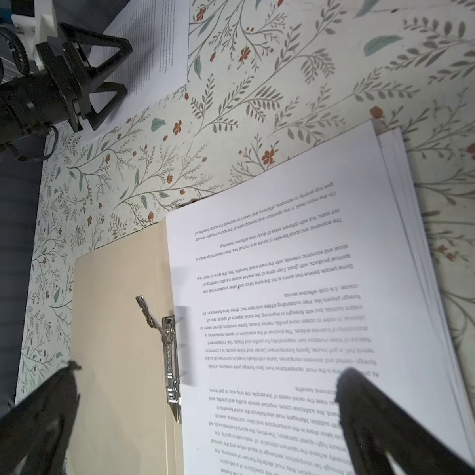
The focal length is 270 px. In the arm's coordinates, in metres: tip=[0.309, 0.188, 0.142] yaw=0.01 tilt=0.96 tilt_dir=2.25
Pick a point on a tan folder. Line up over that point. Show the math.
Tan folder: at (128, 432)
Where the gripper would land: (326, 340)
Gap right in the image ≈ -0.245 m
Gap up in the image ≈ -0.121 m
Image right, in the arm's axes = (cos(yaw), sin(yaw)) = (cos(0.01), sin(0.01)) = (1.000, 0.010)
Image up, in the arm's axes = (-sin(yaw), cos(yaw)) = (-0.010, 1.000)
Move = gap right × image right + gap up × image up = -0.245 × (1.000, 0.010) + (-0.121) × (-0.010, 1.000) = (-0.244, -0.123) m
Target = tip + move = (0.309, 0.188) + (-0.244, -0.123) = (0.065, 0.065) m
Distance to move = √((-0.244)² + (-0.123)²) = 0.273 m
Lined up already (within 0.02 m)? 0.273 ≥ 0.02, so no
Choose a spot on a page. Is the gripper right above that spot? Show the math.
Page: at (299, 299)
Where the gripper would land: (326, 340)
Gap right in the image ≈ -0.017 m
Gap up in the image ≈ 0.026 m
Image right, in the arm's axes = (cos(yaw), sin(yaw)) = (cos(0.01), sin(0.01)) = (1.000, 0.010)
Image up, in the arm's axes = (-sin(yaw), cos(yaw)) = (-0.010, 1.000)
Move = gap right × image right + gap up × image up = -0.017 × (1.000, 0.010) + 0.026 × (-0.010, 1.000) = (-0.017, 0.026) m
Target = tip + move = (0.309, 0.188) + (-0.017, 0.026) = (0.292, 0.214) m
Distance to move = √((-0.017)² + 0.026²) = 0.031 m
Lined up (within 0.02 m)? 0.031 ≥ 0.02, so no
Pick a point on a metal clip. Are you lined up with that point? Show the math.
Metal clip: at (165, 327)
Where the gripper would land: (326, 340)
Gap right in the image ≈ -0.155 m
Gap up in the image ≈ 0.001 m
Image right, in the arm's axes = (cos(yaw), sin(yaw)) = (cos(0.01), sin(0.01)) = (1.000, 0.010)
Image up, in the arm's axes = (-sin(yaw), cos(yaw)) = (-0.010, 1.000)
Move = gap right × image right + gap up × image up = -0.155 × (1.000, 0.010) + 0.001 × (-0.010, 1.000) = (-0.155, -0.001) m
Target = tip + move = (0.309, 0.188) + (-0.155, -0.001) = (0.154, 0.187) m
Distance to move = √((-0.155)² + (-0.001)²) = 0.155 m
Lined up (within 0.02 m)? 0.155 ≥ 0.02, so no
